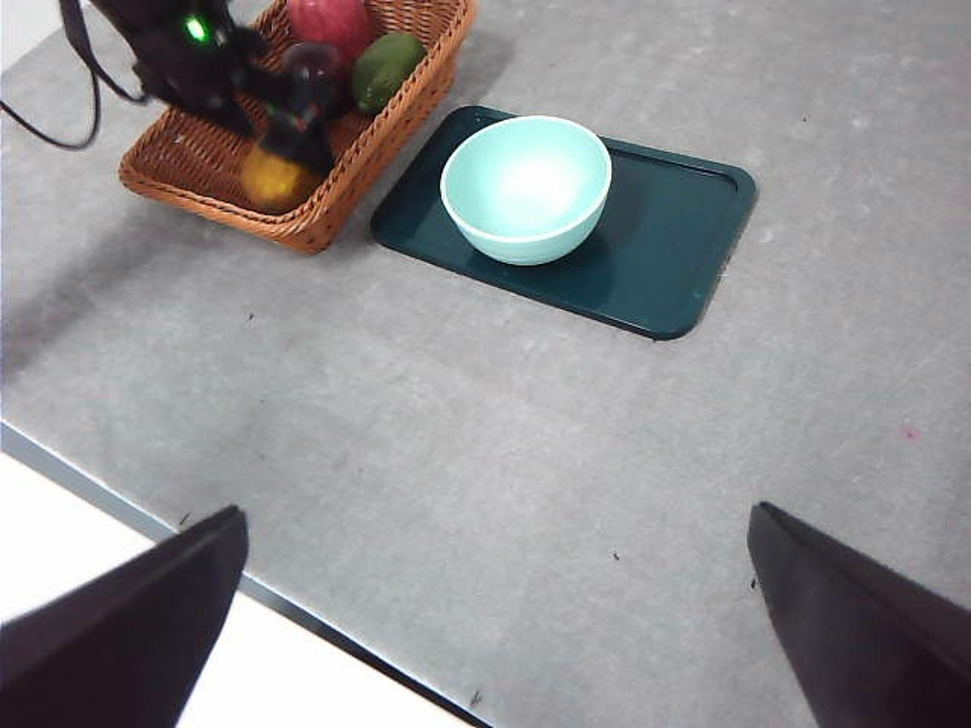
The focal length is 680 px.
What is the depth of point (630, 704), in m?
0.352
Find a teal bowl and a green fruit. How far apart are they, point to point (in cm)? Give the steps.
Teal bowl: pixel (527, 181), depth ~ 52.5 cm
Green fruit: pixel (392, 56), depth ~ 56.4 cm
Gap in the image plane ~ 15.6 cm
Depth gap = 56.4 - 52.5 = 3.9 cm
Distance = sqrt(gap in the image plane**2 + depth gap**2) = sqrt(15.6**2 + 3.9**2) = 16.1 cm
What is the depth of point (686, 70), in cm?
59.5
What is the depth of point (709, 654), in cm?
35.9
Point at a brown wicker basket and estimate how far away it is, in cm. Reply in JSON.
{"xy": [184, 163], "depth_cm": 57.6}
